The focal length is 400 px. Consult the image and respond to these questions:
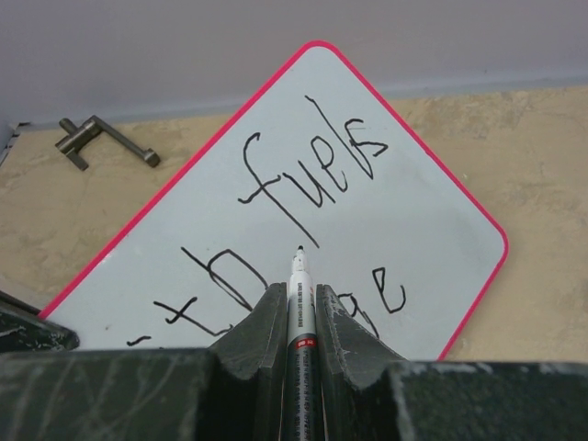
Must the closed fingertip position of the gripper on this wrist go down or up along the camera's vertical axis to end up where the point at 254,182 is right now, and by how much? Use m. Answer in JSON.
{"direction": "up", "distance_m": 0.059}

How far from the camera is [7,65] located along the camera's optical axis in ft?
2.312

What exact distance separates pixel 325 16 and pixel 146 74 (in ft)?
1.055

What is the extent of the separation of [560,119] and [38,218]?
2.611 feet

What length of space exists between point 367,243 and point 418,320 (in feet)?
0.262

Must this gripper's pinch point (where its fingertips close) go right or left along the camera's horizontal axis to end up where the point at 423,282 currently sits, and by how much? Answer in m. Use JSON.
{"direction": "right", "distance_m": 0.110}

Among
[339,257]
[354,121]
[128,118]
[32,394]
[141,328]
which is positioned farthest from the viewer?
[128,118]

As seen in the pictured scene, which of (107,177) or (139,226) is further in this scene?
(107,177)

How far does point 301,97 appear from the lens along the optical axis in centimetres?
35.0

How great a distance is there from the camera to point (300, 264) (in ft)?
0.505

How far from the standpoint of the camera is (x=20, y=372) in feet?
0.110

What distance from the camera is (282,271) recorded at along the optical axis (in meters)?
0.323

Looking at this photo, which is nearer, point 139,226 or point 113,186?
point 139,226

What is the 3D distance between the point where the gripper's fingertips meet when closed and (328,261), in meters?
0.186

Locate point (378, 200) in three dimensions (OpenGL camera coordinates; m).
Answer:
(0.075, 0.017, -0.351)

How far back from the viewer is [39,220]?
26.08 inches

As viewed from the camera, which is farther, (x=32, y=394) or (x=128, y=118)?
(x=128, y=118)

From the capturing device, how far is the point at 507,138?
20.14 inches

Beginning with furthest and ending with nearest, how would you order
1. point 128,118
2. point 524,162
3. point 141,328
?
point 128,118 > point 524,162 > point 141,328

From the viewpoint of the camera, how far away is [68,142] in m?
0.710

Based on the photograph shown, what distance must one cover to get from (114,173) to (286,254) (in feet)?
1.532

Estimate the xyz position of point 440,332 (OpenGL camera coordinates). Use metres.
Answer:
(0.129, -0.098, -0.343)

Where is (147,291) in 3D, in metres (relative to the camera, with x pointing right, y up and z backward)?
(-0.109, -0.053, -0.300)

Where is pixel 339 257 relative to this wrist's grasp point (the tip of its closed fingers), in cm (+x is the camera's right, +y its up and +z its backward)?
(3.5, -0.3, -18.7)

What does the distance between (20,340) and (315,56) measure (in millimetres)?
317

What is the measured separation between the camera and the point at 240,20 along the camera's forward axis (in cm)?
55.6

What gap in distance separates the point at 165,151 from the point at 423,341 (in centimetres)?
51.1
